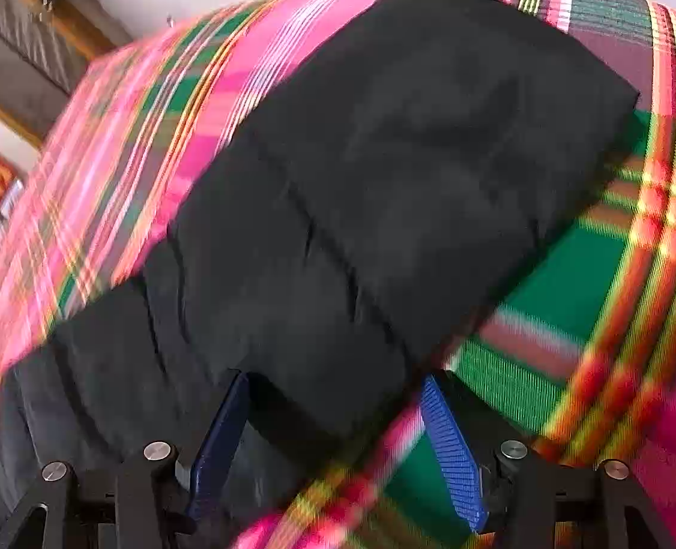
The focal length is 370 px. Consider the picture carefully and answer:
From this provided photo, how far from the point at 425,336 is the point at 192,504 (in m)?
0.072

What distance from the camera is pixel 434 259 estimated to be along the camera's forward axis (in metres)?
0.096

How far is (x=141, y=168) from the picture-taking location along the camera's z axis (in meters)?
0.240

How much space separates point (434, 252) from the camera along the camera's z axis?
0.096 metres

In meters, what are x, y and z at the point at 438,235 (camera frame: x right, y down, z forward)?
(0.027, -0.011, 0.095)

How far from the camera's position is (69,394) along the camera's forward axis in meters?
0.136

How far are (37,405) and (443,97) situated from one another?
0.224 m

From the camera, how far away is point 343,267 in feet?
0.353

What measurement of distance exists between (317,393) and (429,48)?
0.388 feet

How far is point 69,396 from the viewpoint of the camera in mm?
135

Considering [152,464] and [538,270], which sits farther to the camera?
[538,270]

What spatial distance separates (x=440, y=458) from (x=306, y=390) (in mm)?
45

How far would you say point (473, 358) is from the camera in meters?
0.101

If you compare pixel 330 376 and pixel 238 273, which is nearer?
pixel 330 376

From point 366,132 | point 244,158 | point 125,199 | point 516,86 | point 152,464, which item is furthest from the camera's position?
point 125,199

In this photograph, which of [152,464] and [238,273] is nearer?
[152,464]

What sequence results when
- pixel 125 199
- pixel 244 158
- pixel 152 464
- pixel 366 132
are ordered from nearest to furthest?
pixel 152 464
pixel 366 132
pixel 244 158
pixel 125 199

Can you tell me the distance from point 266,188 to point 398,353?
2.90 inches

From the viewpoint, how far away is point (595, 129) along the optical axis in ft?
0.276

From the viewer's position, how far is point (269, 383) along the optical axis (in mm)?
112

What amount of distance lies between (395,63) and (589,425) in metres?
0.128

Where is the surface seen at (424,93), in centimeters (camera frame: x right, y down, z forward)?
(2.7, -5.6, 10.2)

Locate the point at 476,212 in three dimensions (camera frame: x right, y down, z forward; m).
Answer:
(0.037, -0.017, 0.092)
